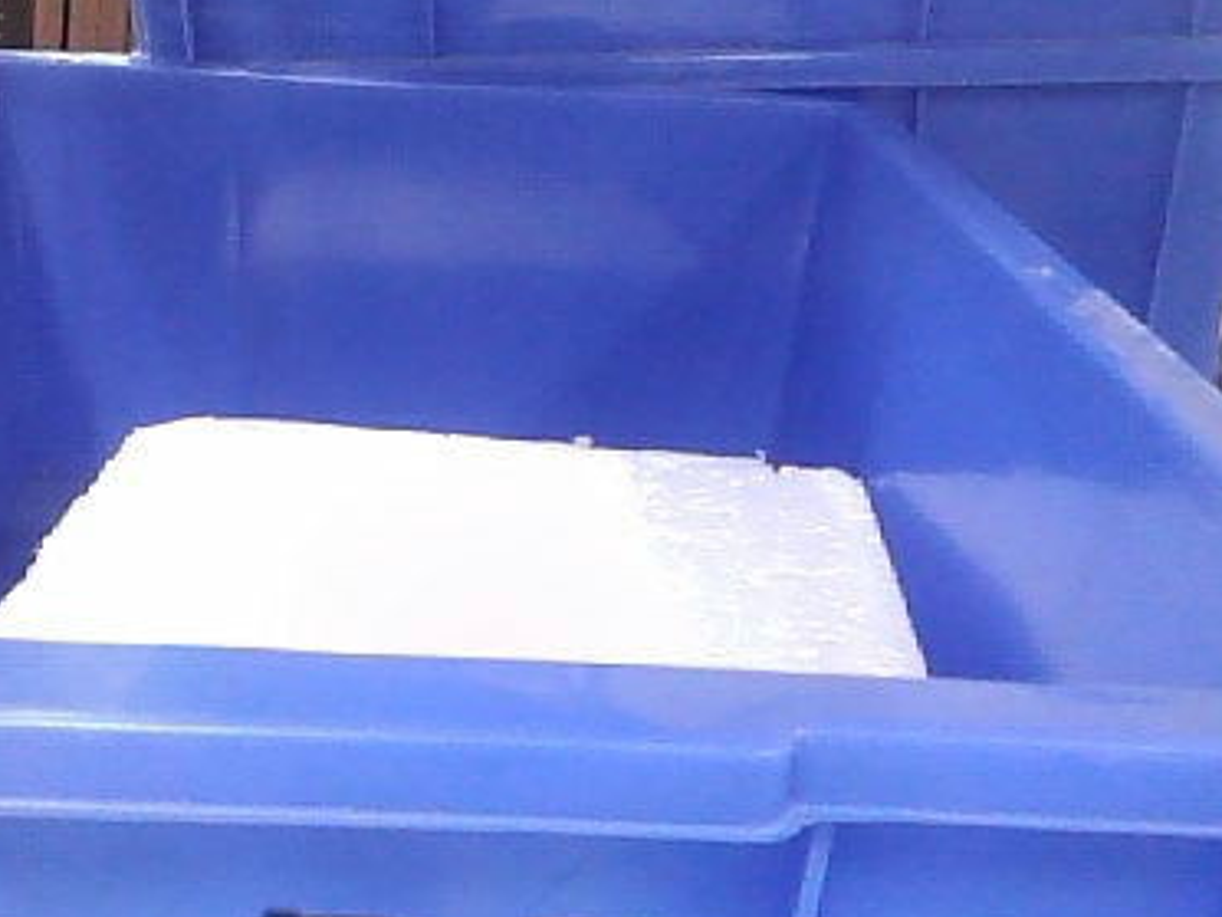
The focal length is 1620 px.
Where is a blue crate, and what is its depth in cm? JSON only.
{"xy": [395, 852], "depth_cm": 23.9}
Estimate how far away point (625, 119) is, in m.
0.623
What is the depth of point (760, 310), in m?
0.652
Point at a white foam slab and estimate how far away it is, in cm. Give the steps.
Pixel: (464, 547)
Edges: (55, 525), (889, 561)
Span in the image = √((889 - 55)² + (561 - 525)²) = 835 px
Real span ≈ 25.7 cm
Distance from the camera = focal length × real span / span in the image = 1620 × 25.7 / 835 = 49.9 cm
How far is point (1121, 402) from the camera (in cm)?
34.5
